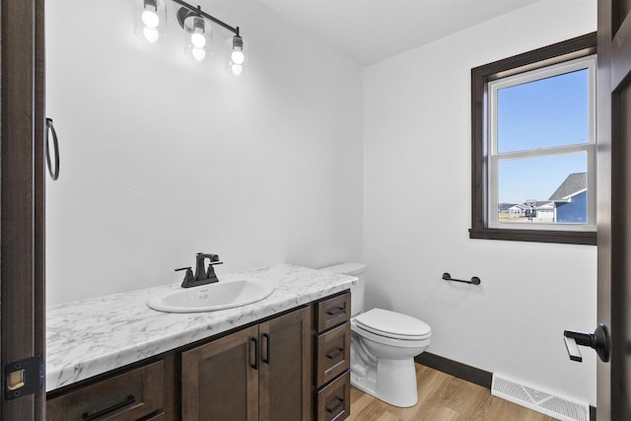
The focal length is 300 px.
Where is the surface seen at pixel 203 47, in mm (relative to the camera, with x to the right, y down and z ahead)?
(-558, -812, 1516)

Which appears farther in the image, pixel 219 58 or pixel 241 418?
pixel 219 58

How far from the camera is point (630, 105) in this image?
531 millimetres

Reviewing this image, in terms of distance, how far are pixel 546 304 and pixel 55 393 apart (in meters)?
2.36

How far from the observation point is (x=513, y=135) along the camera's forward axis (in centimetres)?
209

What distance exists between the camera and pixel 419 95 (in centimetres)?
239

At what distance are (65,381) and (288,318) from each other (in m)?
0.75

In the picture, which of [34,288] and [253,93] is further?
[253,93]

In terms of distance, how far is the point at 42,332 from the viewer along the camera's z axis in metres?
0.50

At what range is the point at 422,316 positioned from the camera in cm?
237

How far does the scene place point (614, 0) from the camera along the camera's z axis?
61cm

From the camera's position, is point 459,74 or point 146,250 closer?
point 146,250

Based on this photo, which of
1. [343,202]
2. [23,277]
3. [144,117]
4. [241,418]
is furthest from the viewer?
[343,202]

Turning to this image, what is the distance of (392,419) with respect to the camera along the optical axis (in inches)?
70.2

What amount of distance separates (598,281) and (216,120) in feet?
5.46

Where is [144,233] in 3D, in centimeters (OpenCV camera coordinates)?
(-79, 10, 140)

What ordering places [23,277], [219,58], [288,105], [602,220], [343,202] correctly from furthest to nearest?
[343,202], [288,105], [219,58], [602,220], [23,277]

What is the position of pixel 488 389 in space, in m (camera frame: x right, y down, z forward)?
(1.16, 1.21, 2.04)

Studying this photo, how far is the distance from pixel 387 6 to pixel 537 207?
162 cm

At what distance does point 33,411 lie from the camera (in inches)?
18.9

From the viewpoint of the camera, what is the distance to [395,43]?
2.35 m

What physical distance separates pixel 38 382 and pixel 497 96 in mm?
2639

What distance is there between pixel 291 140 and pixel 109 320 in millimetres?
1464
